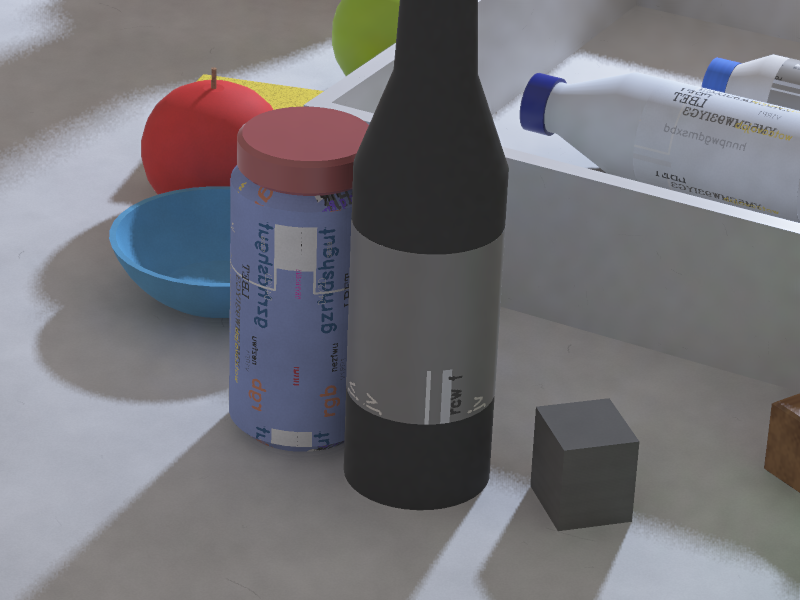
Q: Please determine how far apart the bottle seen at (676, 137) and the block seen at (584, 464) are. Reply in plain English.
A: That's roughly 294 mm.
Q: From where the camera is, is the jar seen at (291, 276) the more distant one compared to the bottle seen at (676, 137)?
A: nope
Q: Depth of point (303, 232) from the viewer? Reply in plain English.
A: It's about 1029 mm away.
Q: Please report the distance between the lens and the block seen at (584, 464). Reply in plain English.
A: 1026 mm, roughly.
Q: Let me know the depth of point (373, 278). Reply in plain English.
A: 1008 mm.
Q: How far off is point (515, 280) from whoever took this picture? Reply in plain English.
A: 1192 mm, roughly.
Q: For my depth test, please say which of point (361, 362) and point (121, 190) is the farther object. Reply in plain English.
A: Point (121, 190).
